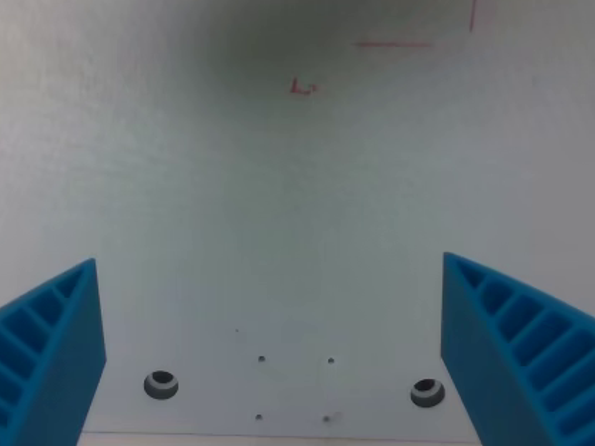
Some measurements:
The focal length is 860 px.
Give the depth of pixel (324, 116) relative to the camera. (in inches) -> The picture puts pixel (324, 116) at a depth of 13.3 inches.
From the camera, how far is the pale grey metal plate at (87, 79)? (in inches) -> From the viewpoint of this photo, the pale grey metal plate at (87, 79) is 12.8 inches away.
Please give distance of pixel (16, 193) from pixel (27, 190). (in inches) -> Measured in 3D, the distance from pixel (16, 193) to pixel (27, 190) is 0.2 inches.
